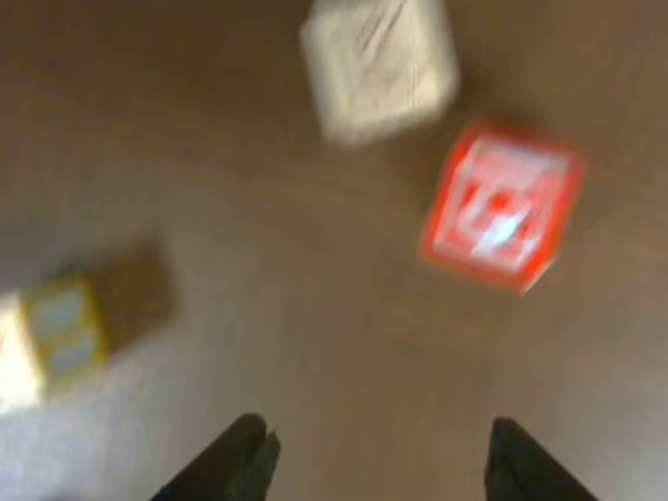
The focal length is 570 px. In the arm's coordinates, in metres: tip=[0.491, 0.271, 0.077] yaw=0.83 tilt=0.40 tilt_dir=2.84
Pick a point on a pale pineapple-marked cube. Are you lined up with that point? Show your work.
Pale pineapple-marked cube: pixel (20, 341)
Where the gripper would land: (422, 329)
Gap right in the image ≈ -0.115 m
Gap up in the image ≈ -0.002 m
Image right, in the arm's axes = (cos(yaw), sin(yaw)) = (cos(0.83), sin(0.83)) = (0.675, 0.738)
Image up, in the arm's axes = (-sin(yaw), cos(yaw)) = (-0.738, 0.675)
Move = gap right * image right + gap up * image up = -0.115 * (0.675, 0.738) + (-0.002) * (-0.738, 0.675) = (-0.076, -0.086) m
New position = tip + move = (0.491, 0.271) + (-0.076, -0.086) = (0.415, 0.185) m
Length of the move = sqrt((-0.076)^2 + (-0.086)^2) = 0.115 m
Lined up (within 0.02 m)? 0.115 >= 0.02, so no
